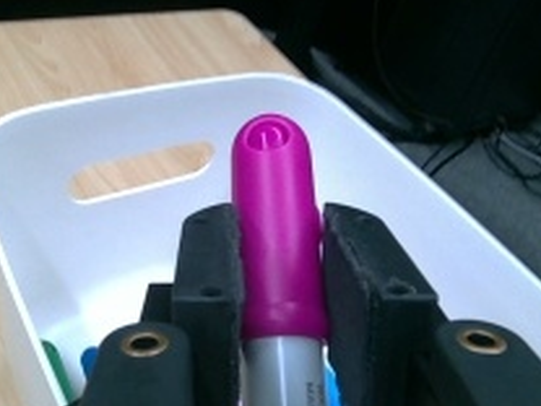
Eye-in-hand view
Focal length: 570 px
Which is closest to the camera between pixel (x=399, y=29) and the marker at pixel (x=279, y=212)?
The marker at pixel (x=279, y=212).
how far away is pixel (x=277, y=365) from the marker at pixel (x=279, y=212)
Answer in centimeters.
2.6 cm.
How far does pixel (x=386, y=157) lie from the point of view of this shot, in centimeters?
27.4 cm.
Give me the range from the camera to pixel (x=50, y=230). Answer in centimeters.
27.3 cm.
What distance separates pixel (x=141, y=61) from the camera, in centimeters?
54.0 cm.
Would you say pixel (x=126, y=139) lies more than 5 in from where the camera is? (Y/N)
Y.
